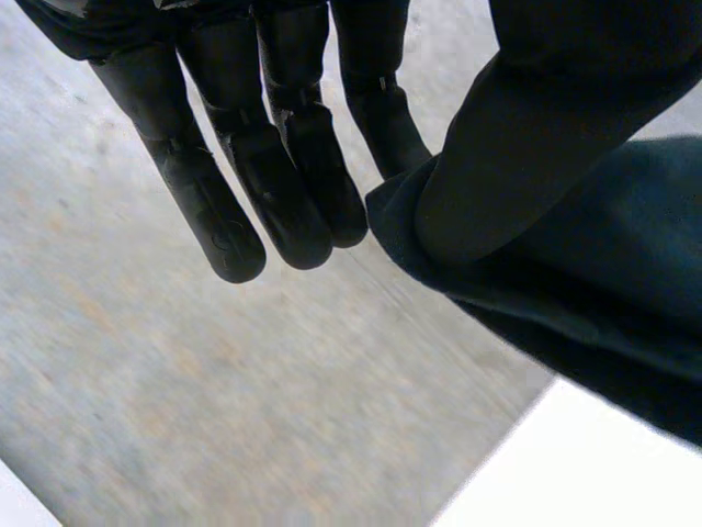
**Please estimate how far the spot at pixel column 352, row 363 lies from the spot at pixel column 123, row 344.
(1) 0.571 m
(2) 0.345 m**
2

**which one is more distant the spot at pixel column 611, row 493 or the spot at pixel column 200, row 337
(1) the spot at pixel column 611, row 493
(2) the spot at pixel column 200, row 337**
2

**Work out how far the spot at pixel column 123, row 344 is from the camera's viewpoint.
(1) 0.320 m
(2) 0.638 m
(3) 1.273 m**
2

